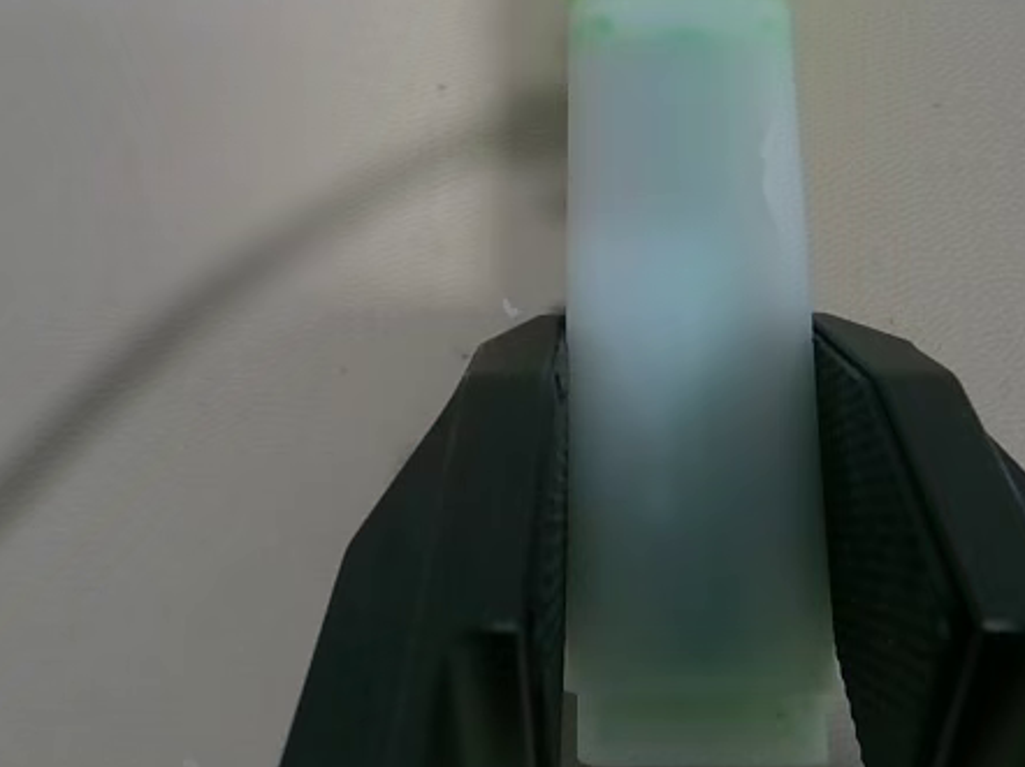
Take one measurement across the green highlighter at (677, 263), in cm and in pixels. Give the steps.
True span ≈ 2.4 cm
Edges: (569, 263), (805, 263)
Apparent span = 805 - 569 = 236 px
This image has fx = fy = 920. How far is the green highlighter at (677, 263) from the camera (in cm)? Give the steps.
Distance from the camera = focal length × true span / apparent span = 920 × 2.4 / 236 = 9.4 cm
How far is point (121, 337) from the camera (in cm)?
10.8
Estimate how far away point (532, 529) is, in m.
0.066
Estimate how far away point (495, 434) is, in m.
0.071
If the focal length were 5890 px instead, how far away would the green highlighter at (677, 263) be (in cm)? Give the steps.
Distance from the camera = focal length × true span / apparent span = 5890 × 2.4 / 236 = 59.9 cm
